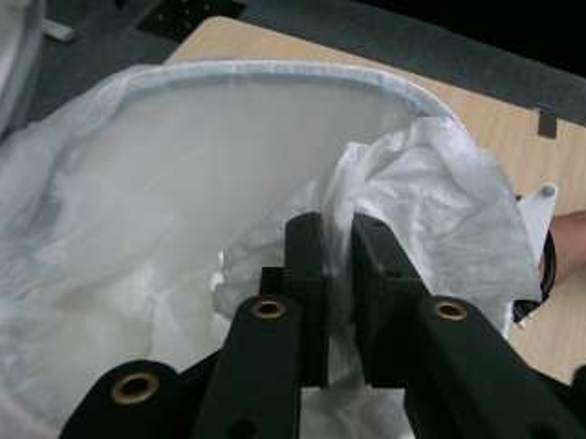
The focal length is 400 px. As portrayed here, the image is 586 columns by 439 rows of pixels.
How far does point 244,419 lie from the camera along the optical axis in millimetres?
49

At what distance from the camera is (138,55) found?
5.156 feet

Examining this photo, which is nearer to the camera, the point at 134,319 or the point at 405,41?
the point at 134,319

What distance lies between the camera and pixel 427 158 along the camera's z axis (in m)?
0.13

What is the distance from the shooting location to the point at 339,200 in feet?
0.38

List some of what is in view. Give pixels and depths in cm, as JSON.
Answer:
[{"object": "bag", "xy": [433, 202], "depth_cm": 12.7}]

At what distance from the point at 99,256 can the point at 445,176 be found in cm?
16.0

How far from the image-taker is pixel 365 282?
0.285 ft

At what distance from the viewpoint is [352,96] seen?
214 millimetres

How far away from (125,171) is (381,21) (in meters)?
1.59

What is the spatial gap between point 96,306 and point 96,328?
1.3 centimetres

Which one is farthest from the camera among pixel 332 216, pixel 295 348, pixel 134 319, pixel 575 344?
pixel 575 344

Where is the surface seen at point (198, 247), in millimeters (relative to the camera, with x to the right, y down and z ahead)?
(-67, 20, 283)

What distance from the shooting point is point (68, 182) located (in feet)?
0.60

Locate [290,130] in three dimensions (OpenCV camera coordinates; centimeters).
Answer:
(-0.1, -5.3, 23.8)

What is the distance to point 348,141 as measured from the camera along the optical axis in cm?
23.4

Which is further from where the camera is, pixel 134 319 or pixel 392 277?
pixel 134 319

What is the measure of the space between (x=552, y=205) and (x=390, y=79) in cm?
12.1
